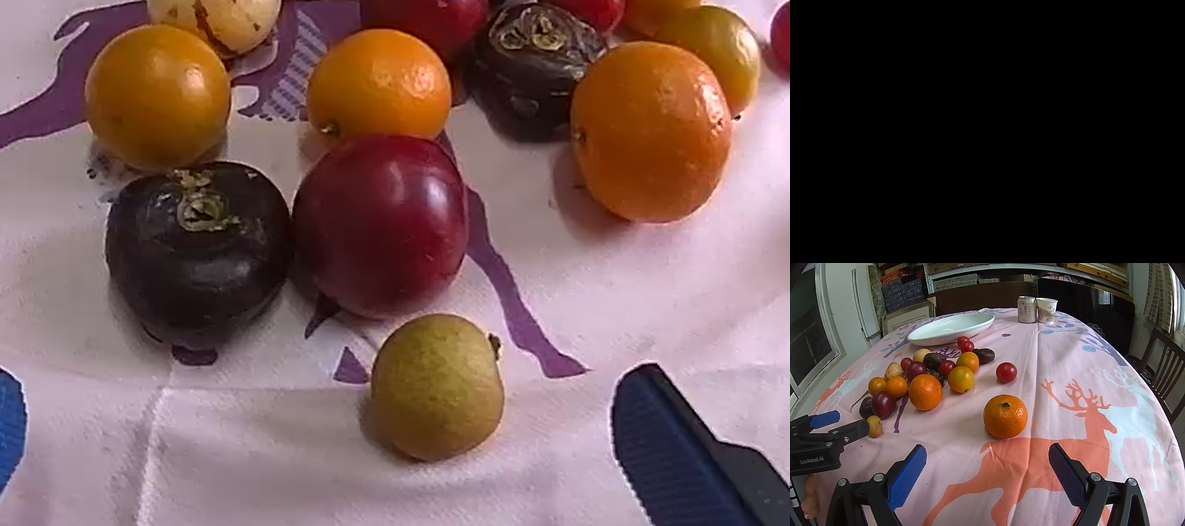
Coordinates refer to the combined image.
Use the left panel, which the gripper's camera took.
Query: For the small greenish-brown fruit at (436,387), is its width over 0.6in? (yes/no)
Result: Yes
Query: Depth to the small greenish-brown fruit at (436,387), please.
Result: 12.9cm
